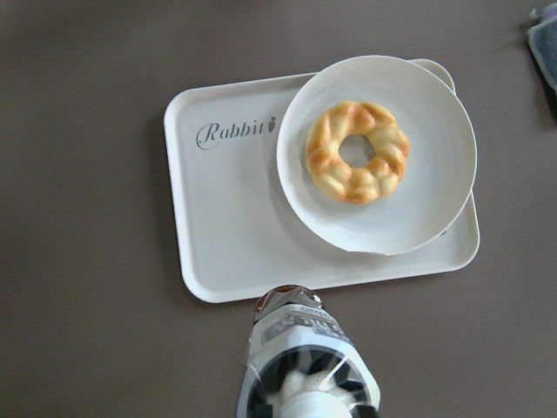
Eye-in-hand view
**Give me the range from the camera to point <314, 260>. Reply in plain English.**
Looking through the camera, point <314, 260> is about 42.3cm away.

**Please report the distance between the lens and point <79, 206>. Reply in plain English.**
Point <79, 206> sits 43.0cm from the camera.

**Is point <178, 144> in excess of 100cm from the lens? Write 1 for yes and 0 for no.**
0

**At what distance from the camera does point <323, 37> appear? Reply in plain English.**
Point <323, 37> has a depth from the camera of 44.0cm.

